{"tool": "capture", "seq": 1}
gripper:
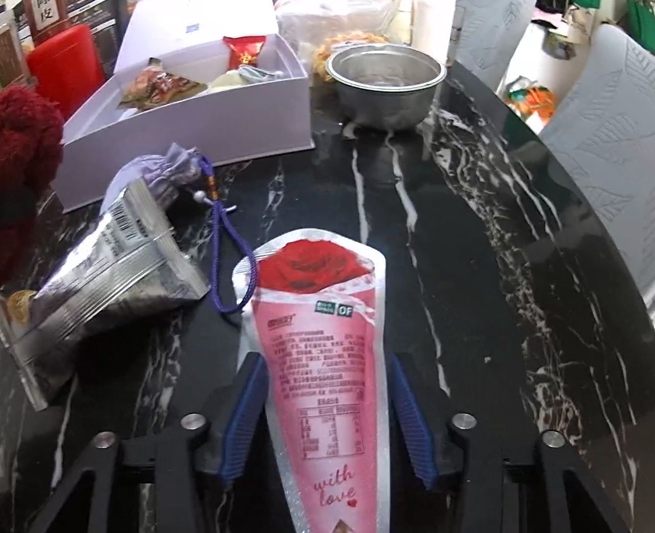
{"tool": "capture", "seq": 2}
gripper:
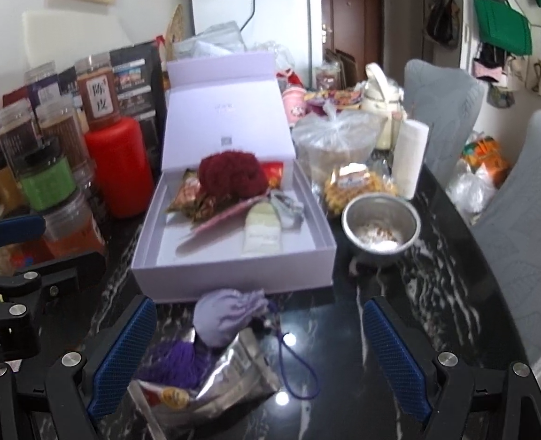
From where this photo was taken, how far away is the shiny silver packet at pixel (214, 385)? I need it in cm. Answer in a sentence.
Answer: The shiny silver packet at pixel (214, 385) sits 19.3 cm from the camera.
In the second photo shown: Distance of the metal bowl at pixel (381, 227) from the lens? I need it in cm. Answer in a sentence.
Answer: The metal bowl at pixel (381, 227) sits 37.9 cm from the camera.
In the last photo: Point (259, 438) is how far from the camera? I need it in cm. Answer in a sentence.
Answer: Seen from the camera, point (259, 438) lies at a depth of 19.3 cm.
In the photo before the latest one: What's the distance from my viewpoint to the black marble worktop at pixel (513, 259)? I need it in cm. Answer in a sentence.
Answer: The range from the camera to the black marble worktop at pixel (513, 259) is 16.2 cm.
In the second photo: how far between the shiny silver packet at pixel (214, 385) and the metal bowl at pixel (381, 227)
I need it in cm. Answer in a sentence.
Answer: Measured point to point, the shiny silver packet at pixel (214, 385) and the metal bowl at pixel (381, 227) are 29.3 cm apart.
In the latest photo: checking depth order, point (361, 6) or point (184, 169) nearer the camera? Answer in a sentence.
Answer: Out of point (361, 6) and point (184, 169), closest to the camera is point (184, 169).
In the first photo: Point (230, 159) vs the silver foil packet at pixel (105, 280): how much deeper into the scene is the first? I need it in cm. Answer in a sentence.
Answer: The depth gap between the silver foil packet at pixel (105, 280) and the farther point (230, 159) is 10.8 cm.
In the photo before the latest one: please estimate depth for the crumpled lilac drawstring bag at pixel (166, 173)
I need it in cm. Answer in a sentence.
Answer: The range from the camera to the crumpled lilac drawstring bag at pixel (166, 173) is 16.5 cm.
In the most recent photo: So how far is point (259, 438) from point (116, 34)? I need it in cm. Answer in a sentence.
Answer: Between point (259, 438) and point (116, 34), the distance is 89.6 cm.
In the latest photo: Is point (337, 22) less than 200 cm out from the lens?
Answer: No.
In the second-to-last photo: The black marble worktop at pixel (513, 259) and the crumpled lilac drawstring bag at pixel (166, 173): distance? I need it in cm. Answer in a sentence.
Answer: The estimated distance from the crumpled lilac drawstring bag at pixel (166, 173) to the black marble worktop at pixel (513, 259) is 21.1 cm.
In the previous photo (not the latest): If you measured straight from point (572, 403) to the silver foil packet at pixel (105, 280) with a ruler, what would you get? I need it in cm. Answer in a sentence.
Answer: The segment joining point (572, 403) and the silver foil packet at pixel (105, 280) has a length of 22.2 cm.
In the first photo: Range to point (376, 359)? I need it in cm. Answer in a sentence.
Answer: The picture puts point (376, 359) at a depth of 12.4 cm.
